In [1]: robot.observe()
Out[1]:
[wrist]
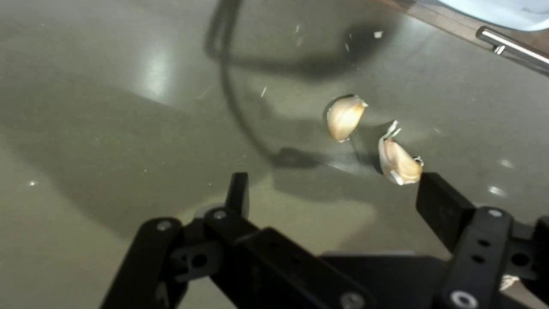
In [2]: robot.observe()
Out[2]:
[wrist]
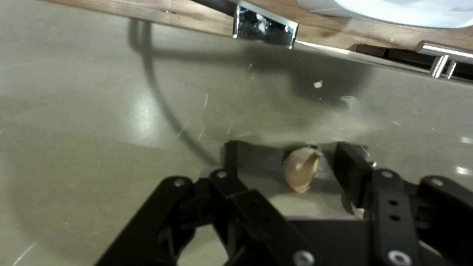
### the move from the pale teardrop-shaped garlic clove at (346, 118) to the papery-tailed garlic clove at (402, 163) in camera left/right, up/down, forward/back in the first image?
Right: 40 millimetres, down: 29 millimetres, forward: 13 millimetres.

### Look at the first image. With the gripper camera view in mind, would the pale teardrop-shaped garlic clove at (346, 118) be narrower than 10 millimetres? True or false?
False.

